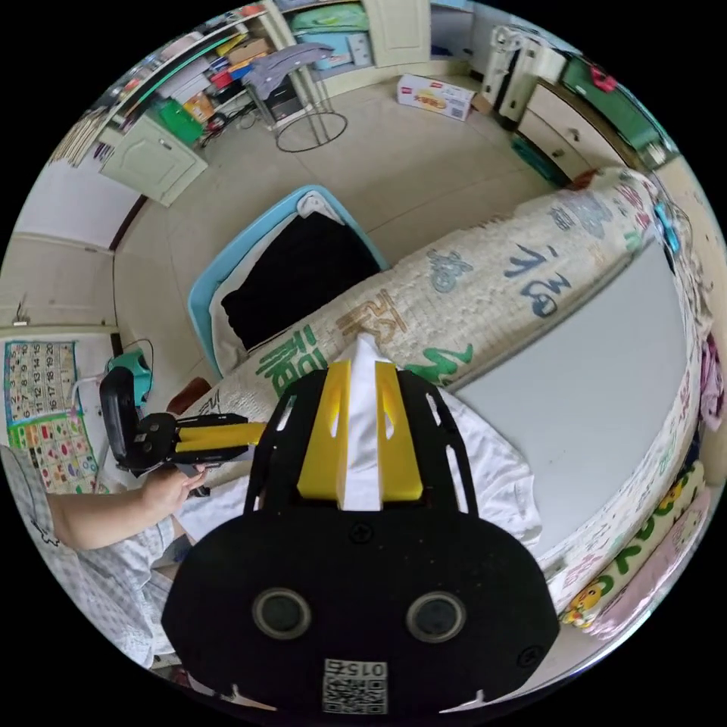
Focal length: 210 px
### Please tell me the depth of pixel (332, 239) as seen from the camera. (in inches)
about 15.8 inches

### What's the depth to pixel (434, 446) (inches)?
about 2.8 inches

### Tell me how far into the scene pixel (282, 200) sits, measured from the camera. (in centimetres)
about 42.1 centimetres

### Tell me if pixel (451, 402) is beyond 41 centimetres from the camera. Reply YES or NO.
NO

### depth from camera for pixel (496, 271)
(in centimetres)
about 22.9 centimetres

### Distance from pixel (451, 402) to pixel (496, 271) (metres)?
about 0.180 metres

